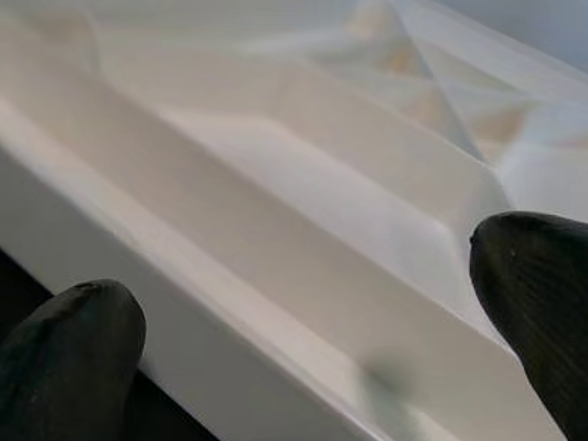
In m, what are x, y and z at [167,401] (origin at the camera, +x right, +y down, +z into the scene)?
(-0.031, 0.044, 0.141)

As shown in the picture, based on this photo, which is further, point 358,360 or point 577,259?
point 358,360

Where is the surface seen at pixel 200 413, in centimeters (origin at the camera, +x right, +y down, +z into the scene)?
(-2.2, 4.5, 13.4)

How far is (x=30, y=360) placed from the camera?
6.9cm

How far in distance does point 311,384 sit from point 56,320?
0.179ft

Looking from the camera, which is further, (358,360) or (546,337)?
(358,360)

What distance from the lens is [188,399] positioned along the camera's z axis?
0.440ft

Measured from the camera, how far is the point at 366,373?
6.40 inches

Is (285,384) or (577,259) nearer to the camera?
(577,259)

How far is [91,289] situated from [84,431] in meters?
0.02

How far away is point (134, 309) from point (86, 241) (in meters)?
0.04

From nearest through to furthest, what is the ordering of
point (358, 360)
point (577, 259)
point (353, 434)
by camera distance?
1. point (577, 259)
2. point (353, 434)
3. point (358, 360)

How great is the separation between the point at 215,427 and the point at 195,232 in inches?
2.34

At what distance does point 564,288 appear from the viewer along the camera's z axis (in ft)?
0.26

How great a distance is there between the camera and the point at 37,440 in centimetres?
6.5

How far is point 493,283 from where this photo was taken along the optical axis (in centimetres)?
9.7

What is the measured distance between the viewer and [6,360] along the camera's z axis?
0.223ft

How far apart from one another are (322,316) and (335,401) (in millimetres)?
52

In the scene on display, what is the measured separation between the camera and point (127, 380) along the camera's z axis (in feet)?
0.31

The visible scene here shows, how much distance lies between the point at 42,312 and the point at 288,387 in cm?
5.5

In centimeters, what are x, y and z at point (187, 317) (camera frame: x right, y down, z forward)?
(-2.3, 2.1, 12.4)

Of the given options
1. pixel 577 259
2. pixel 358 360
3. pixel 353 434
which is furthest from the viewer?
pixel 358 360

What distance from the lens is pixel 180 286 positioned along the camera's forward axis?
12.2cm
